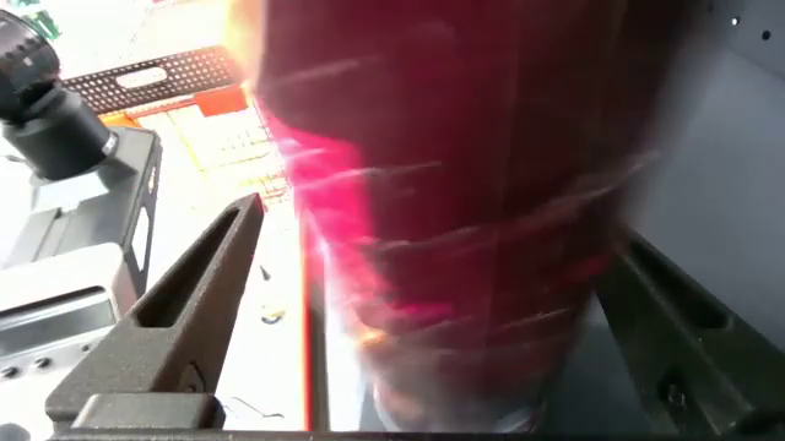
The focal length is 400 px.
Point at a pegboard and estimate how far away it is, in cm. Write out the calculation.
Position in the image: (194, 71)
Opposite edges: (147, 60), (156, 100)
Size in the image = √((156 − 147)² + (100 − 60)²) = 41 px
True size ≈ 6.1 cm
Distance = focal length × true size / size in the image = 400 × 6.1 / 41 = 59.5 cm
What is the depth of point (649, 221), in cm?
20.9
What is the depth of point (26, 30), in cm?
38.0
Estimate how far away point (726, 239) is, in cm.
19.3
